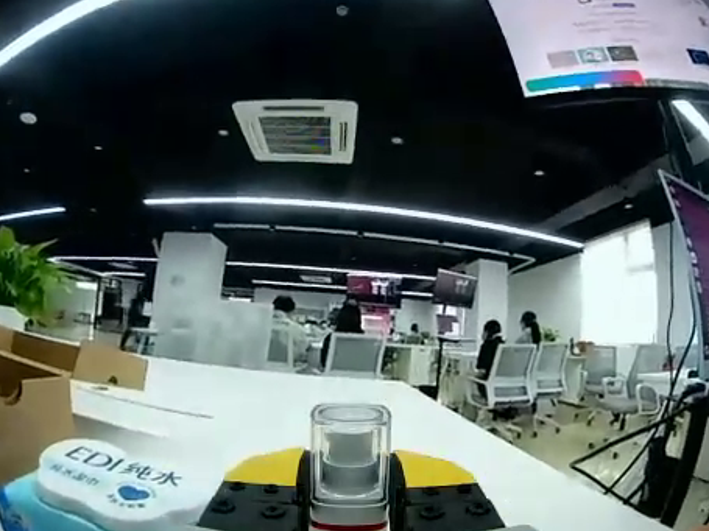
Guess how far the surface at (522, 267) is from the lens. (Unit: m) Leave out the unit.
5.15

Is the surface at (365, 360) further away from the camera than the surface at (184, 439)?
Yes.

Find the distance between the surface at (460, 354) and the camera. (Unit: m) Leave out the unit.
3.32

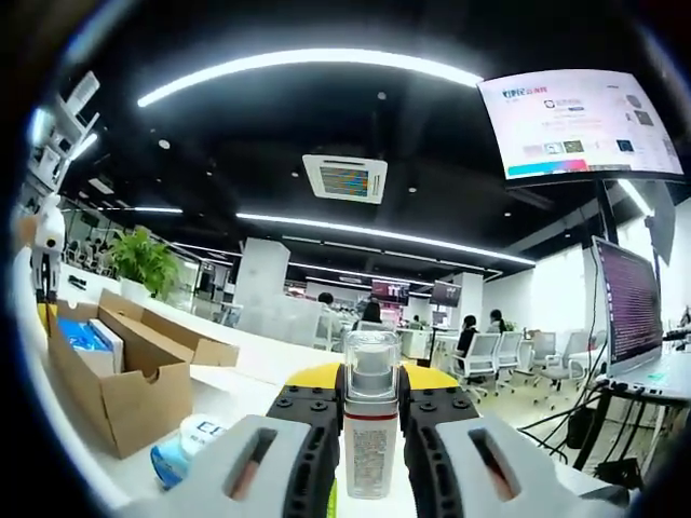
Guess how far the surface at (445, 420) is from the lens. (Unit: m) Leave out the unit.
0.06

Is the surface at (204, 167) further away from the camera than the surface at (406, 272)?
No.

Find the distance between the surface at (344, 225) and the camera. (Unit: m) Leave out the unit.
3.92

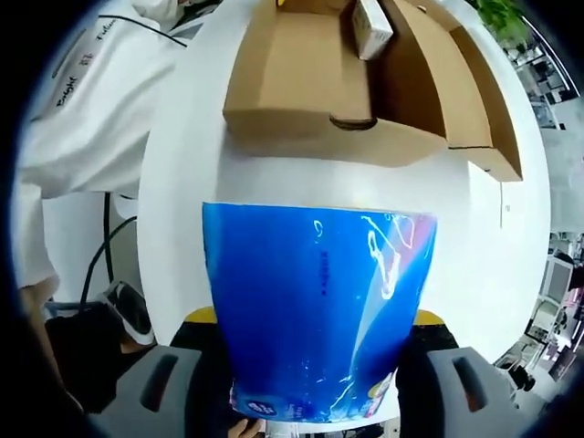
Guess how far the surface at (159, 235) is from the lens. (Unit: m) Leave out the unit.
0.17

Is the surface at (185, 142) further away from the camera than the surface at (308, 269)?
Yes.

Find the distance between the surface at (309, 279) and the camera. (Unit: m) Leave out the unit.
0.06

